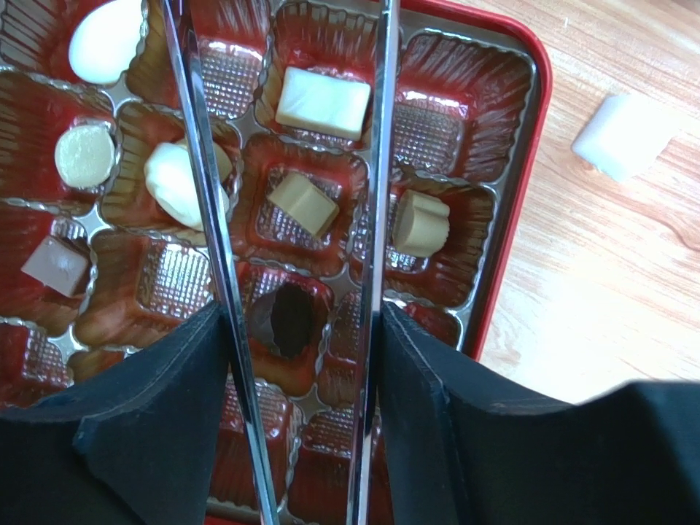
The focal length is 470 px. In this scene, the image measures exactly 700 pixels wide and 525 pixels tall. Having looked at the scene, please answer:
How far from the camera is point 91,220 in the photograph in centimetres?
14.8

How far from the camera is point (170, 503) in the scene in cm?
8.3

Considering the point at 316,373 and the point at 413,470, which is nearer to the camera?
the point at 413,470

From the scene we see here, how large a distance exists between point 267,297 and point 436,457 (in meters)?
0.106

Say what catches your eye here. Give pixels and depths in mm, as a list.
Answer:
- box [508,219]: 155 mm
- brown square [55,265]: 160 mm

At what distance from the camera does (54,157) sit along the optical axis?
171 mm

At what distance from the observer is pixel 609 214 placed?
21.6 centimetres

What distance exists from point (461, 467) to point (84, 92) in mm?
161

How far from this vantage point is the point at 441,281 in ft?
0.570

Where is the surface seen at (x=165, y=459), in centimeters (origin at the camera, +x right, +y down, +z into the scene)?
(-3.3, 3.5, 8.0)

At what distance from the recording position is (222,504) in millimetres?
160

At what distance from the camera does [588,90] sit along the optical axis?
210 millimetres

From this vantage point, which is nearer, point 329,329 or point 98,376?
point 98,376

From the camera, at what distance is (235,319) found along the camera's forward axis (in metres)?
0.133

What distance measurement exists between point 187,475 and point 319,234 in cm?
10.5

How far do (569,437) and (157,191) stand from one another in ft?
0.534

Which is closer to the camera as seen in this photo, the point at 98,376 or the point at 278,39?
the point at 98,376

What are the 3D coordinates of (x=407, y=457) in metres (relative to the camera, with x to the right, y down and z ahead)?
(0.012, 0.040, 0.099)
